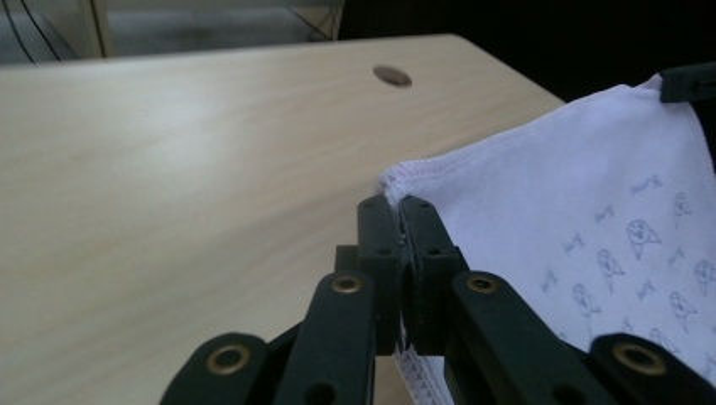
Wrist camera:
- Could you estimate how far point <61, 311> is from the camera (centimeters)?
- 17.0 centimeters
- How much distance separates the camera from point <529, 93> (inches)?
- 20.6 inches
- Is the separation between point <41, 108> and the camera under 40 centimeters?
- yes
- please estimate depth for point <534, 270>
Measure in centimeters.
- 21.9 centimeters
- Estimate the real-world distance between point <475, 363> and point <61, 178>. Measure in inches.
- 10.1 inches
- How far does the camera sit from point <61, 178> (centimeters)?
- 22.0 centimeters
